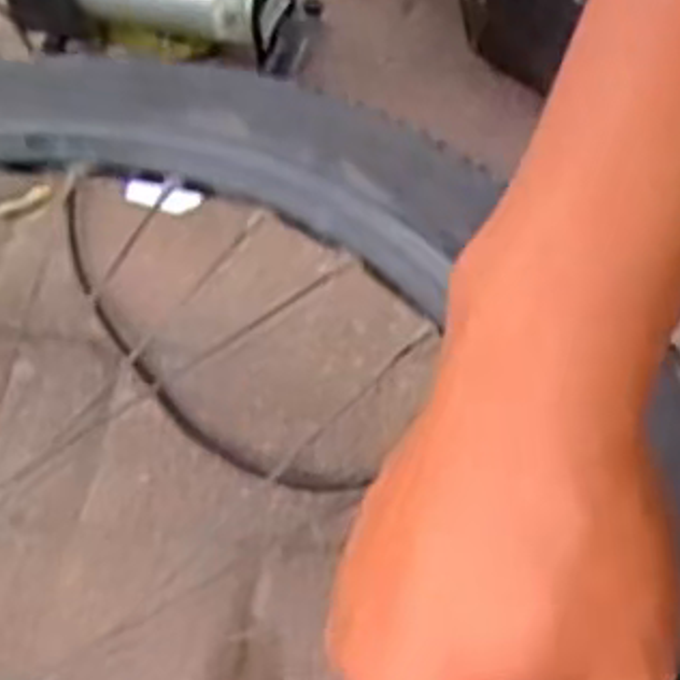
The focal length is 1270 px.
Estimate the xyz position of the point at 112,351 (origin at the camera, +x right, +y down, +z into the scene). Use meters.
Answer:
(-0.104, 0.005, 0.592)

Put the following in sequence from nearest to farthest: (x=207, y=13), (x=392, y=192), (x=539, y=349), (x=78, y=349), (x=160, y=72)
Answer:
(x=539, y=349)
(x=392, y=192)
(x=160, y=72)
(x=78, y=349)
(x=207, y=13)

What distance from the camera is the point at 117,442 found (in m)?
0.571

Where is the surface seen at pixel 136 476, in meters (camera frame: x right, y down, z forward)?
(-0.088, 0.059, 0.562)

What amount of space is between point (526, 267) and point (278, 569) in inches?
11.54

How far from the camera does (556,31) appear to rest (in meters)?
0.609

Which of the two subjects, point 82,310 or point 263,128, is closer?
point 263,128

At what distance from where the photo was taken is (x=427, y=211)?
1.528ft

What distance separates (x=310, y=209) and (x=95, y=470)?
0.162 m

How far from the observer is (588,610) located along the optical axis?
0.901 feet

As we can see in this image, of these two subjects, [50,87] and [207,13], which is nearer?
[50,87]

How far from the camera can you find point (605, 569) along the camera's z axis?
10.86 inches

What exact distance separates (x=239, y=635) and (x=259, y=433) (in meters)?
0.091

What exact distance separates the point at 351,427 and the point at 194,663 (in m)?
0.120

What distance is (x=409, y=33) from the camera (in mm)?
714

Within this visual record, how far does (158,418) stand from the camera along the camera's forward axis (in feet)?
1.876

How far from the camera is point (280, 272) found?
0.616m

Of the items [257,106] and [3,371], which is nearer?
[257,106]

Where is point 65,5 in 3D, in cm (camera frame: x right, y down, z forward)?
(-14.7, -18.0, 68.6)

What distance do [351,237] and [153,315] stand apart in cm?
16.7

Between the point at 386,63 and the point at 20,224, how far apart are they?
0.219m

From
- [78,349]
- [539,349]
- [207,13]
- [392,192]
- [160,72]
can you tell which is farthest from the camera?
[207,13]

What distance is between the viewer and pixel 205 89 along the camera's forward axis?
1.731ft
